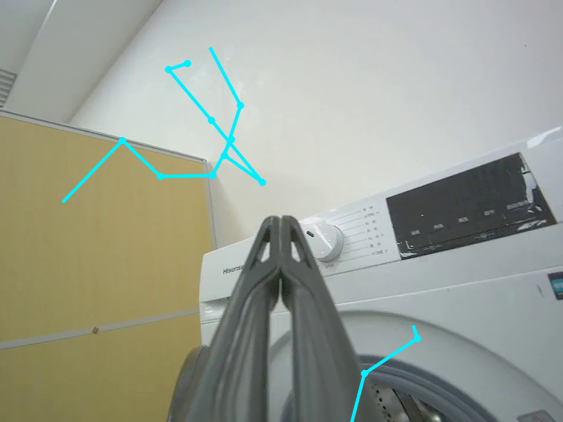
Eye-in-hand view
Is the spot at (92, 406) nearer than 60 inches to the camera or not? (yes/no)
yes

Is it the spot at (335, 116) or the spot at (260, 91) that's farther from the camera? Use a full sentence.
When the spot at (335, 116) and the spot at (260, 91) are compared by camera distance, the farther is the spot at (260, 91).

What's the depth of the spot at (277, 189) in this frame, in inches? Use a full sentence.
The distance between the lens and the spot at (277, 189) is 41.8 inches.

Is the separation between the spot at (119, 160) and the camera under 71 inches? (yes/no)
yes

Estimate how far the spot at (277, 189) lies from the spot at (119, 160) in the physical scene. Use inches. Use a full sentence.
The real-world distance between the spot at (119, 160) and the spot at (277, 189) is approximately 24.1 inches.

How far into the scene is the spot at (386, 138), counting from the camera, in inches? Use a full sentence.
The camera depth at the spot at (386, 138) is 32.3 inches.

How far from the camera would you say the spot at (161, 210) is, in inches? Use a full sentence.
The distance between the camera and the spot at (161, 210) comes out to 45.5 inches.

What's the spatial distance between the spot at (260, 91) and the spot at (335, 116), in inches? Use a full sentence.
Measured in 3D, the distance from the spot at (260, 91) to the spot at (335, 116) is 14.7 inches.

